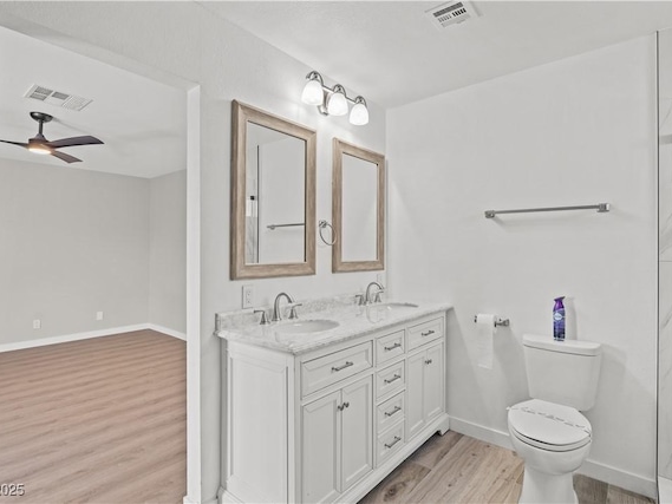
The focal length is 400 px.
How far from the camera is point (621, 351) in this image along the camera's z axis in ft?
7.12

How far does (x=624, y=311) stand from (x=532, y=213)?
73 centimetres

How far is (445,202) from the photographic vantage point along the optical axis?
283cm

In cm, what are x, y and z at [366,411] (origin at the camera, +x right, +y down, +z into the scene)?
(16, 81, 201)

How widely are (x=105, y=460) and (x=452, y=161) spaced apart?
9.56 ft

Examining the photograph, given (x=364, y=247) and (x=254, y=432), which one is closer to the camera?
(x=254, y=432)

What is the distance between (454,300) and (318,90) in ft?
5.41

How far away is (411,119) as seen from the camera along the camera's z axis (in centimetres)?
302

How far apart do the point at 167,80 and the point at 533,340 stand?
235cm

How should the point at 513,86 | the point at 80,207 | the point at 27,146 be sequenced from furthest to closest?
the point at 80,207
the point at 27,146
the point at 513,86

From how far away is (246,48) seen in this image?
6.91ft

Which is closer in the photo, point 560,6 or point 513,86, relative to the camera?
point 560,6

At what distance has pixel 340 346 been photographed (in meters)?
1.85

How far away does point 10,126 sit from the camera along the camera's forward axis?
3781 mm

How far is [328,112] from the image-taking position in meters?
2.49

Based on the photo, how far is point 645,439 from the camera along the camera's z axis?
210 cm

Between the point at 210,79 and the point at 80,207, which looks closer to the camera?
the point at 210,79

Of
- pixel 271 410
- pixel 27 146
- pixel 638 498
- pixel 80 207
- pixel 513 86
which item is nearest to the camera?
pixel 271 410

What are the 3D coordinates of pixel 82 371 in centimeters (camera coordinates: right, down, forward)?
(-261, 123, 409)

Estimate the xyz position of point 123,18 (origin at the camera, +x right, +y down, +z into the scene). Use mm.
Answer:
(-863, -949, 1615)

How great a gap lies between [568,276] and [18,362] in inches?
213

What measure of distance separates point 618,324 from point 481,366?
820 mm
